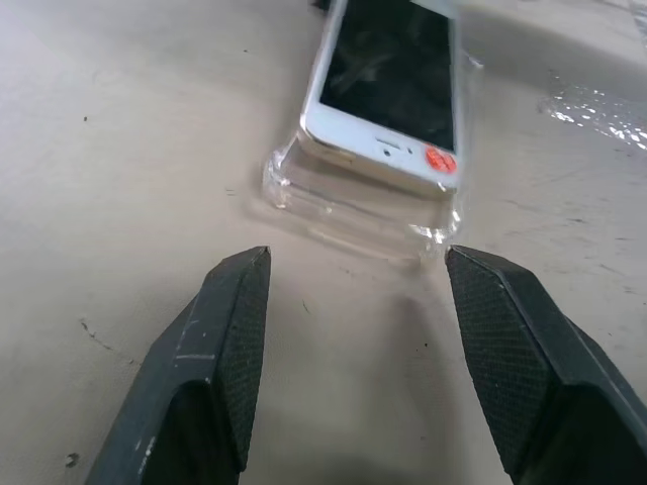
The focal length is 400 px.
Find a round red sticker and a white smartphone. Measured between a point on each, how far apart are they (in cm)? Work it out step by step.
Round red sticker: pixel (439, 161), depth ≈ 12.7 cm
White smartphone: pixel (382, 103), depth ≈ 13.6 cm
Offset in the image plane ≈ 2.7 cm
Depth offset = 13.6 - 12.7 = 0.9 cm
Distance = √(offset in the image plane² + depth offset²) = √(2.7² + 0.9²) = 2.8 cm
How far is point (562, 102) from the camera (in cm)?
18.1
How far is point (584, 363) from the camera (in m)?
0.060
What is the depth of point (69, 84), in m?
0.129
